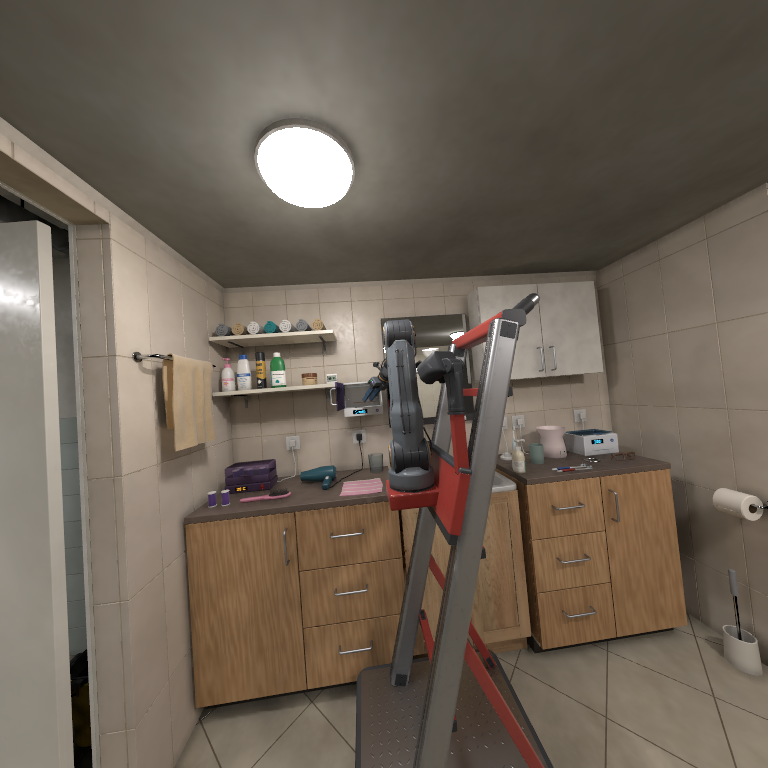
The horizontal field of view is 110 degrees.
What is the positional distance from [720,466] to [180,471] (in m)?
2.511

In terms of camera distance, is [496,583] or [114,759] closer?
[114,759]

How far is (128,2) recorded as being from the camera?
1.551ft

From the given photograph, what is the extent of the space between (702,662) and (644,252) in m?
2.058

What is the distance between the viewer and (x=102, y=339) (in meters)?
0.910

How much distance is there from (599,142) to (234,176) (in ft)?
3.760

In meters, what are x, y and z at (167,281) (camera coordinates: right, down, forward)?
(-0.956, -0.453, 1.188)

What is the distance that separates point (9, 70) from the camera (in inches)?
21.68

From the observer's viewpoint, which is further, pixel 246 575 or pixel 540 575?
pixel 540 575

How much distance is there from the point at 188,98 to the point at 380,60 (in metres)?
0.451

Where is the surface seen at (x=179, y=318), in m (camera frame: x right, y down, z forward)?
(-0.949, -0.304, 1.249)

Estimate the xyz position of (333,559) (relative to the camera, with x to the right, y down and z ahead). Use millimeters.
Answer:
(-226, 785, 1203)

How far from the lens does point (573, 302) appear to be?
5.498ft

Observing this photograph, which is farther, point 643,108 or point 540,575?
point 540,575

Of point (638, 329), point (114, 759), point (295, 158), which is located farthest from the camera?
point (638, 329)

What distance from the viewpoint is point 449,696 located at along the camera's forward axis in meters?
0.695

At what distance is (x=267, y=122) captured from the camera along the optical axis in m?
0.695

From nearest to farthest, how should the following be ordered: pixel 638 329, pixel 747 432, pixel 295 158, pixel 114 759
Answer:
pixel 295 158, pixel 114 759, pixel 747 432, pixel 638 329

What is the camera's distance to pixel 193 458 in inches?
50.00

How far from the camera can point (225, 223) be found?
3.501ft

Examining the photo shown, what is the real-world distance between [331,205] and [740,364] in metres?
1.889

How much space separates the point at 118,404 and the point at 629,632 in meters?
2.400

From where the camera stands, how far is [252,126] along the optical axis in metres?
0.702
